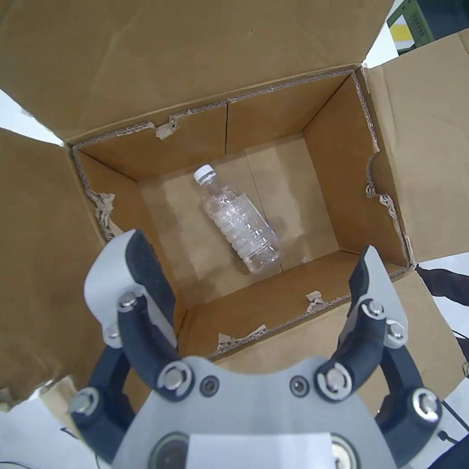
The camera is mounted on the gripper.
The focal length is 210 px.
the bottle measured width: 62 mm
the box at <399, 156> depth estimate: 226 mm
the bottle major axis length: 176 mm
